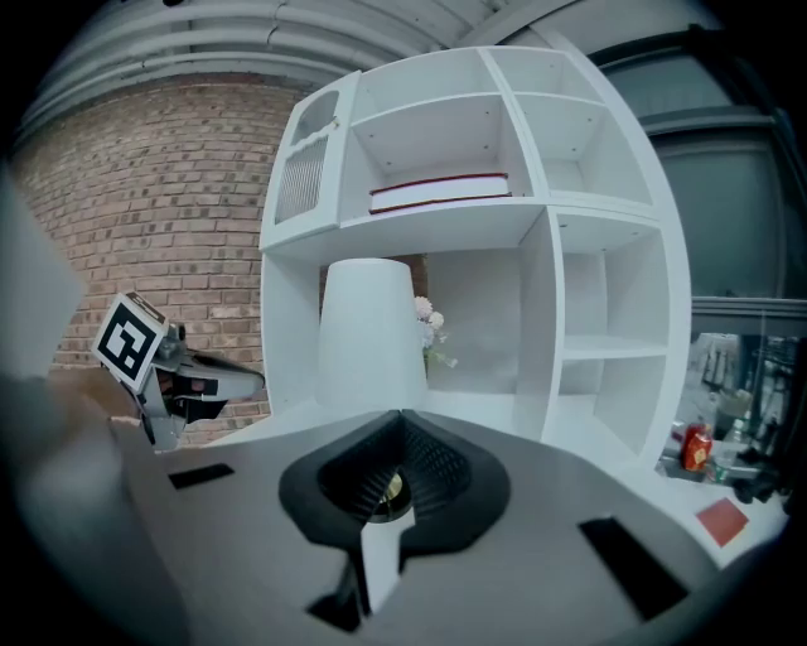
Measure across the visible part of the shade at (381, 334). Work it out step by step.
Physical size ≈ 11.7 cm
Edges: (319, 337), (422, 333)
Size in pixels = √((422 - 319)² + (337 - 333)²) = 103 px
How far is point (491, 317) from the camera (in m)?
0.85
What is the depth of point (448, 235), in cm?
42.0
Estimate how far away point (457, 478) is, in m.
0.06
